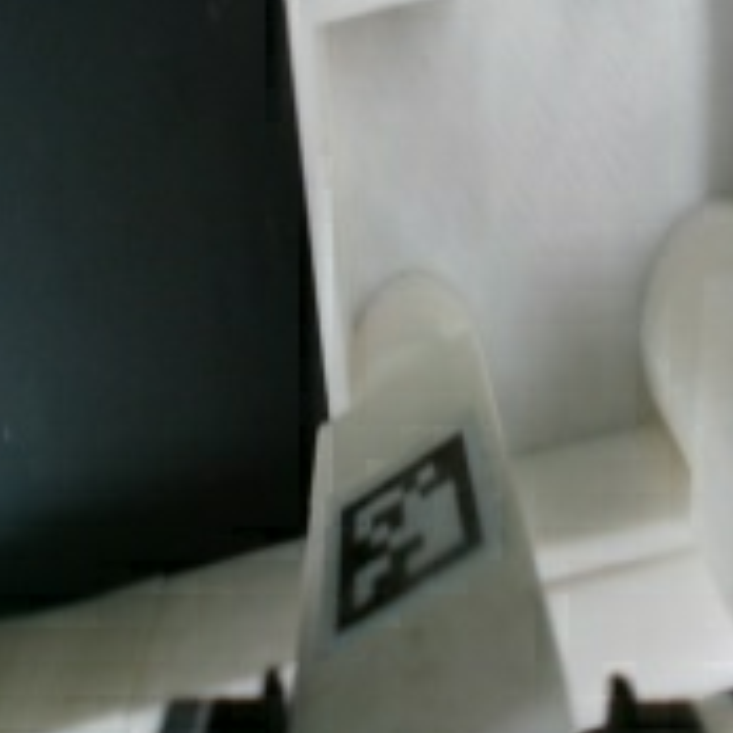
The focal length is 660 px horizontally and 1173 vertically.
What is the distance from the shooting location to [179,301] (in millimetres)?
151

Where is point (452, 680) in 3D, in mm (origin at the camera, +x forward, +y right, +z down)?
(67, 9, 18)

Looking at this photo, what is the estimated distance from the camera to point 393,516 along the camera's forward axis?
8.6 centimetres

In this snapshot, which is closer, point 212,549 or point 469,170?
point 469,170

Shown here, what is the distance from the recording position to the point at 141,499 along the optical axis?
0.162 metres

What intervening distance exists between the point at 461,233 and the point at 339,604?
78 mm

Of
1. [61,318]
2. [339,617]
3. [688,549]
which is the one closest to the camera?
[339,617]

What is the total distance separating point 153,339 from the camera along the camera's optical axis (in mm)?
153

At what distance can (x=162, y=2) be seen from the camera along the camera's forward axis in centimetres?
13.8

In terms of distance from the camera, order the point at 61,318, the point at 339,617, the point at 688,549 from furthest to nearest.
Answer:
1. the point at 61,318
2. the point at 688,549
3. the point at 339,617

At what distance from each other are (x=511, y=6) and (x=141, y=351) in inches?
3.61

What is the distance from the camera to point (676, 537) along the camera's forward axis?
0.131 meters

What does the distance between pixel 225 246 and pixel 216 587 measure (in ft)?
0.150

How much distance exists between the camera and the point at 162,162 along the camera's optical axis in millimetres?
145

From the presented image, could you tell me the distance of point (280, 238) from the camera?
0.148m

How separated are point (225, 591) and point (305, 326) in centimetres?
4.0

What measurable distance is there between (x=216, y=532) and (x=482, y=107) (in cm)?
8.4

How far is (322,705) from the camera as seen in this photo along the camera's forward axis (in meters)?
0.070

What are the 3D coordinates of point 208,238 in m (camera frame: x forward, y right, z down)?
(0.148, -0.034, -0.016)

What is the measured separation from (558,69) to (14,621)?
0.146 metres

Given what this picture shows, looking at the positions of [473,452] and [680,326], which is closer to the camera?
[473,452]

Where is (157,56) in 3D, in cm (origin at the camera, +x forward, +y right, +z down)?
(14.1, -4.3, -3.6)
